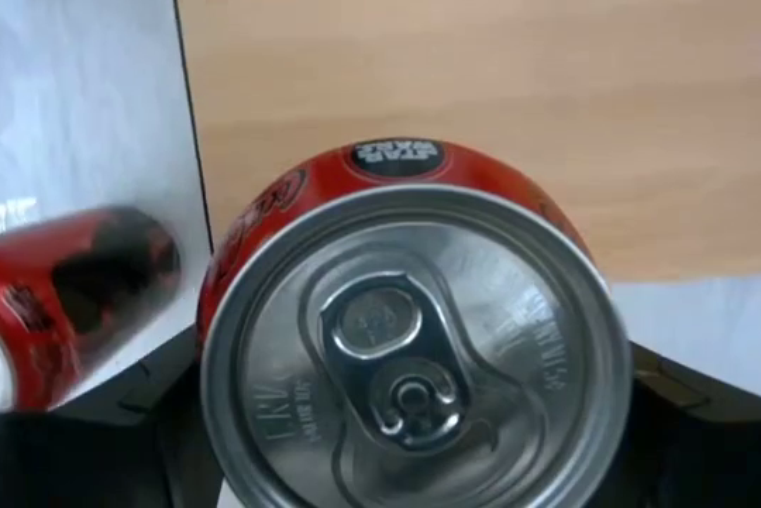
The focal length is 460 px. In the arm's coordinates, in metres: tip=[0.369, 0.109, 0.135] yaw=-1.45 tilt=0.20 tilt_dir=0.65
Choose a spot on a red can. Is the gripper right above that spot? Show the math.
Red can: at (38, 295)
Going straight down, the gripper lands at: (381, 331)
Error right in the image ≈ -0.110 m
Error up in the image ≈ -0.003 m
Image right, in the arm's axes = (cos(yaw), sin(yaw)) = (cos(-1.45), sin(-1.45)) = (0.121, -0.993)
Image up, in the arm's axes = (-sin(yaw), cos(yaw)) = (0.993, 0.121)
Move = error right · image right + error up · image up = -0.110 · (0.121, -0.993) + (-0.003) · (0.993, 0.121) = (-0.016, 0.109) m
Goal = tip + move = (0.369, 0.109) + (-0.016, 0.109) = (0.353, 0.218) m
Distance to move = √((-0.016)² + 0.109²) = 0.110 m
Lined up (within 0.02 m)? 0.110 ≥ 0.02, so no
